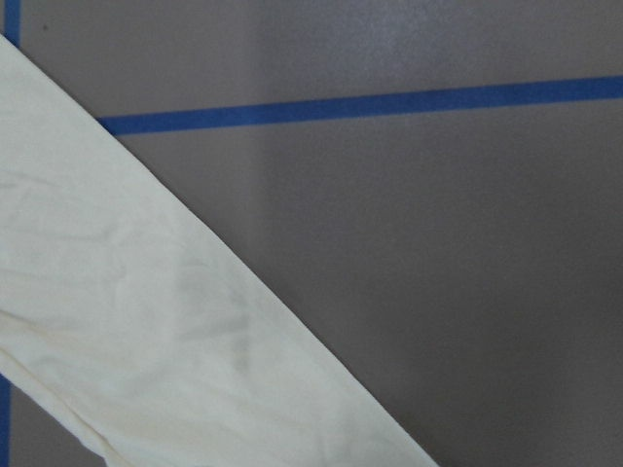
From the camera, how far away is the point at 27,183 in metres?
0.235

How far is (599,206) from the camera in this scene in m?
0.195

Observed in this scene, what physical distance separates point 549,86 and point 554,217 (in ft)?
0.192

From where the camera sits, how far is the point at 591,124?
197 millimetres

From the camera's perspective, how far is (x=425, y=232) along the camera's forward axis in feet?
0.672

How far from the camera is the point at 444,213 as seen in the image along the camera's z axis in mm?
204

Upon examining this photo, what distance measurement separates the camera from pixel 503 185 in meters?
0.201

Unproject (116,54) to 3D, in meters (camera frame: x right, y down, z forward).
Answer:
(-0.102, -0.092, 0.232)

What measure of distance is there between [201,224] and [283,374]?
0.267ft

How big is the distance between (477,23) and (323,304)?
147 mm

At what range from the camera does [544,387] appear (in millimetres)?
194

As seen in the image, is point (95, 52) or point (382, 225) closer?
point (382, 225)

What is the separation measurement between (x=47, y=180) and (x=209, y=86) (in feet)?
0.324

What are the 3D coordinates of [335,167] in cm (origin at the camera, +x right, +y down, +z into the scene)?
(1.1, -3.0, 21.2)

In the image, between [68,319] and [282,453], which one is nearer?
[282,453]

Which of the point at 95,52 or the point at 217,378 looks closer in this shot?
the point at 217,378

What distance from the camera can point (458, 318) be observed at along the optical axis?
0.659 feet

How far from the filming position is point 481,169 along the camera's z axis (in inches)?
7.97

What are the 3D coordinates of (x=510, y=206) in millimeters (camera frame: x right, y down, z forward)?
(88, -11, 200)

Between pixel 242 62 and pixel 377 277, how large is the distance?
0.124 metres

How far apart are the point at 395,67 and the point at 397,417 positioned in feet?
0.527
